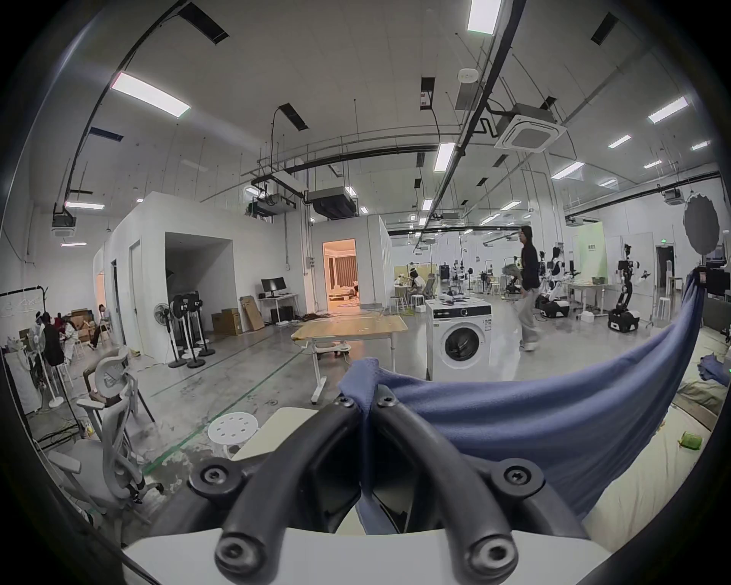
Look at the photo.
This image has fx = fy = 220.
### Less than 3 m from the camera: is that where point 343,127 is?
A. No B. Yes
A

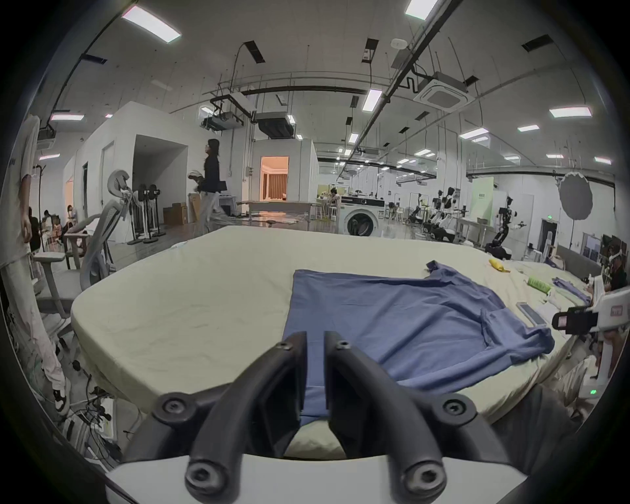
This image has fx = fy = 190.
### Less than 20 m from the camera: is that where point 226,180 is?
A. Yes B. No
A

